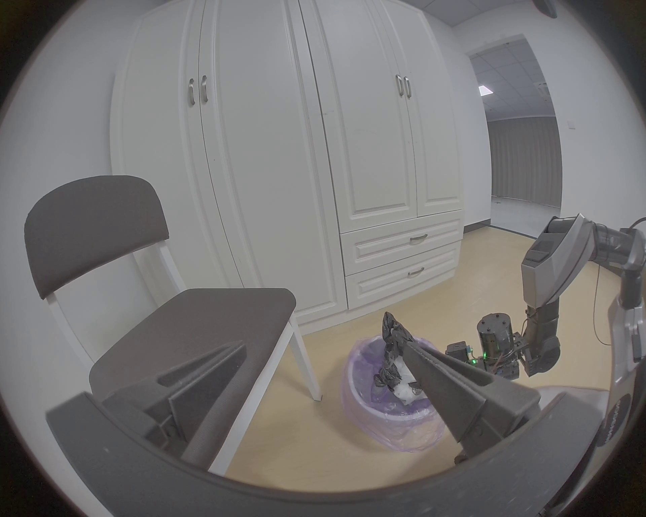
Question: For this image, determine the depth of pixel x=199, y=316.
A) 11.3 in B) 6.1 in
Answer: A

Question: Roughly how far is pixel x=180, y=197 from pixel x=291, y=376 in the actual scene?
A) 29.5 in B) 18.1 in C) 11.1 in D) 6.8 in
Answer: A

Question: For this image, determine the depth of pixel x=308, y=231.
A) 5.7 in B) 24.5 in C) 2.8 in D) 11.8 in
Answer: B

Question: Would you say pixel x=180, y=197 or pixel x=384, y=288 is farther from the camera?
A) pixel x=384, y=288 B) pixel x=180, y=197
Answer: A

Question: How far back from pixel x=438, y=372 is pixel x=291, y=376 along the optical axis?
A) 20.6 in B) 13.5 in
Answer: A

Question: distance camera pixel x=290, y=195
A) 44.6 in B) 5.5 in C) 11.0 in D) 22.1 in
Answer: D

